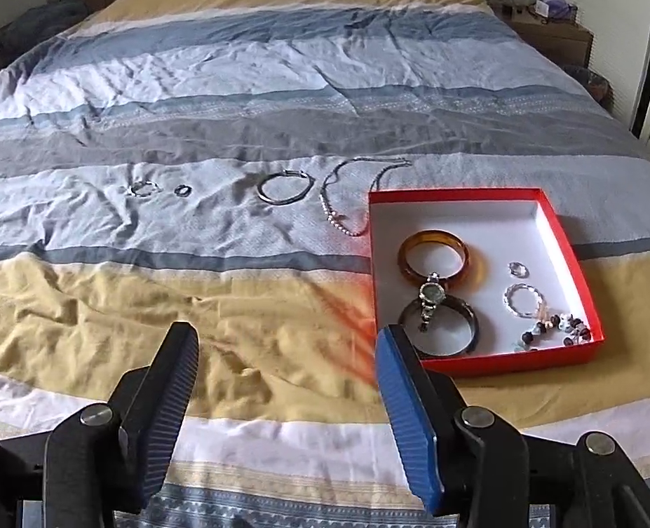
Between the spot at 211,117 and the spot at 129,158, the one lying at greater depth is the spot at 211,117.
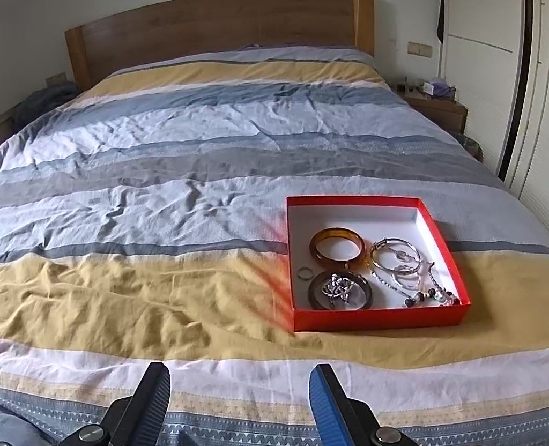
Between the spot at 283,351 and the spot at 342,102, the one lying at greater depth is the spot at 342,102.
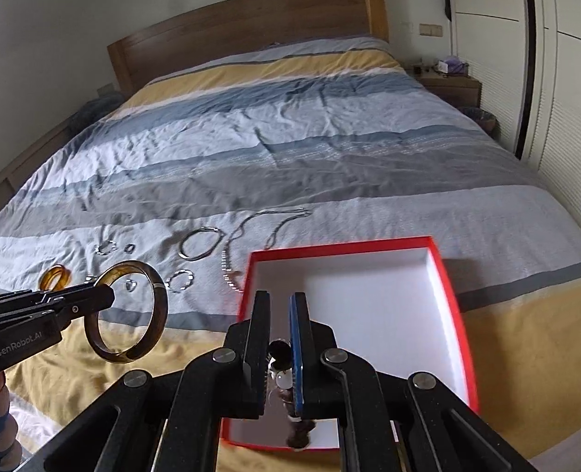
Between the spot at 346,365 and the spot at 206,40, the one lying at greater depth is the spot at 206,40.
